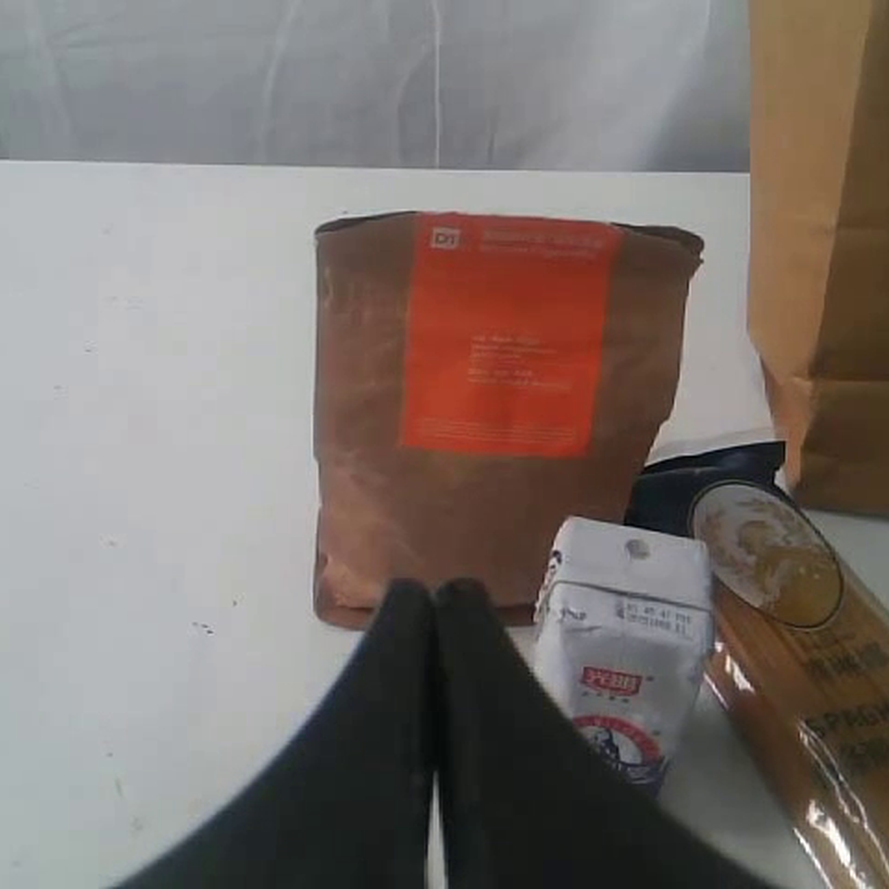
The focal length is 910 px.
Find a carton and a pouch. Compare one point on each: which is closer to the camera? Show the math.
Carton: at (628, 649), depth: about 25.2 cm
Pouch: at (499, 410), depth: about 30.8 cm
Depths: 25.2 < 30.8
Closer to the camera: carton
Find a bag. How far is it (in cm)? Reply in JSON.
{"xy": [888, 260], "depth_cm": 35.6}
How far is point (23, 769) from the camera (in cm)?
31.3
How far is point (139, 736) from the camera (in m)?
0.33
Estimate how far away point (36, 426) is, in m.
0.46
